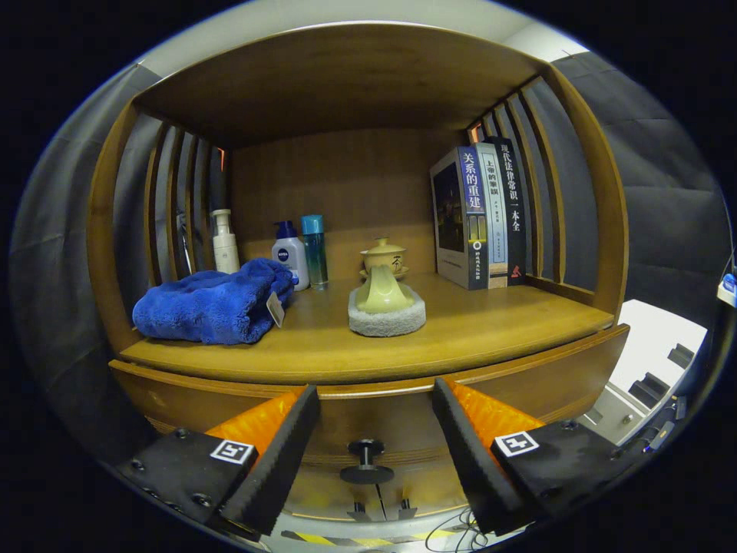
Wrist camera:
Question: How far off is the folded blue plush towel at pixel column 212, row 303 from whoever took this picture, in cm?
Answer: 18.4

Question: How far is the folded blue plush towel at pixel column 212, row 303 to the brown wooden countertop at pixel column 457, row 334, in cm?
Answer: 21.0

Question: From the camera, how far is the lidded tea cup at pixel column 383, row 256, in cm?
Answer: 39.7

Question: Say whether the brown wooden countertop at pixel column 457, row 334 is located less than 25 centimeters from the camera that shot this. (Y/N)
Answer: Y

Question: ok so the surface at column 229, row 408 and the surface at column 460, row 205, which one is further away from the camera in this shot
Answer: surface at column 460, row 205

Question: At what distance from the camera does the surface at column 364, row 337 appear, in cm?
Answer: 20.9

Question: Determine whether the surface at column 447, row 264 is positioned at a distance of less than 65 centimeters from the camera. (Y/N)
Answer: Y

Question: What's the distance to the surface at column 560, row 377 from the camera position, in cm?
Answer: 12.9

